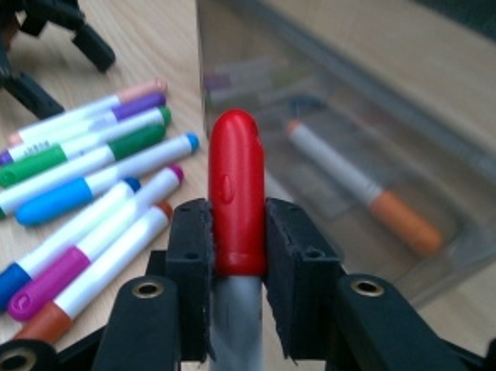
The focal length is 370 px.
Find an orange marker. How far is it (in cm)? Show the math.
Pixel: (402, 221)
Edge pixels: (292, 122), (437, 250)
Size in pixels = sqrt((437 - 292)^2 + (250 - 122)^2) = 193 px
Actual size ≈ 8.5 cm
Distance from the camera = focal length * actual size / size in pixels = 370 * 8.5 / 193 = 16.3 cm
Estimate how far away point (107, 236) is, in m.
0.218
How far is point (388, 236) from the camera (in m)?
0.169
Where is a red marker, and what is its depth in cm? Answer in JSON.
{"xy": [237, 197], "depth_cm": 10.9}
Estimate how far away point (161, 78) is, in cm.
34.5
